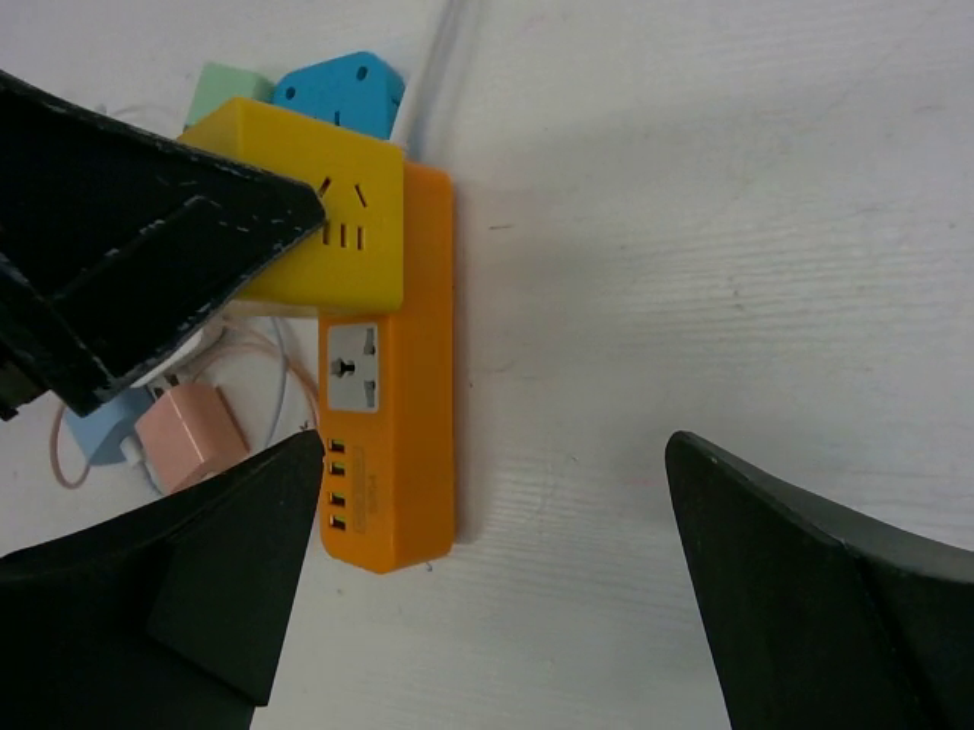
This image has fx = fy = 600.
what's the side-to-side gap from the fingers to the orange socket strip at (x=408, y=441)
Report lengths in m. For the fingers to line up with the orange socket strip at (x=408, y=441), the hand should shift 0.032 m left.
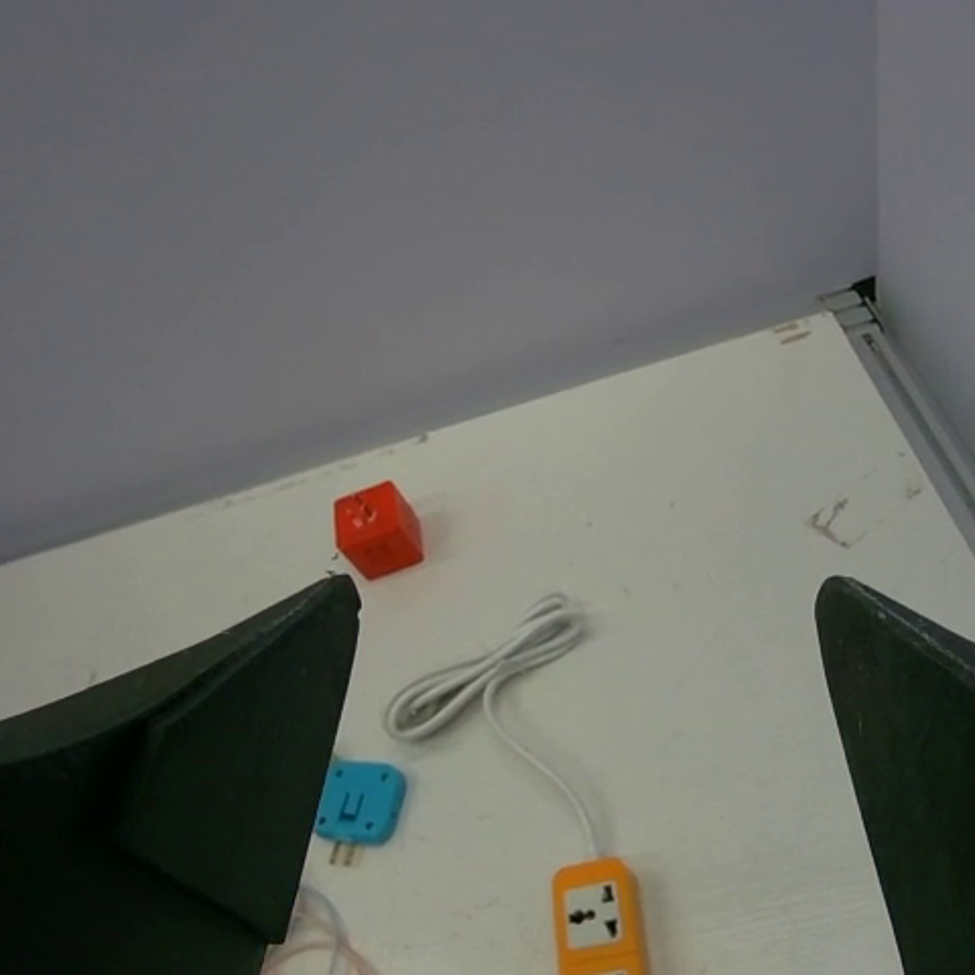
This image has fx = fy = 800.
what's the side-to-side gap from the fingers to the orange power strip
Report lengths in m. For the fingers to line up with the orange power strip, the hand should shift 0.004 m right.
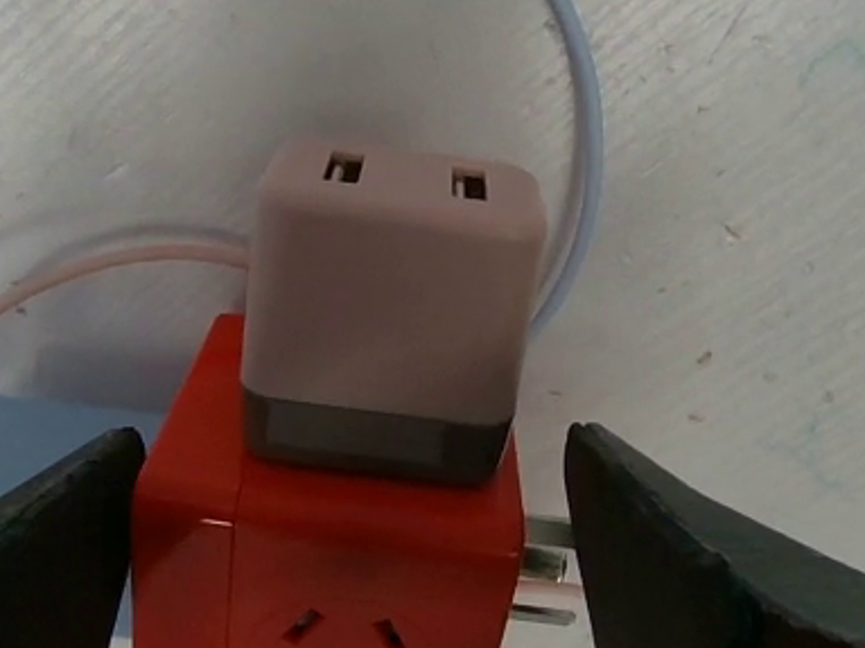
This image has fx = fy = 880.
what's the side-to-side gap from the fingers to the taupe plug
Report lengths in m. For the fingers to line up with the taupe plug, the hand should shift 0.006 m right.
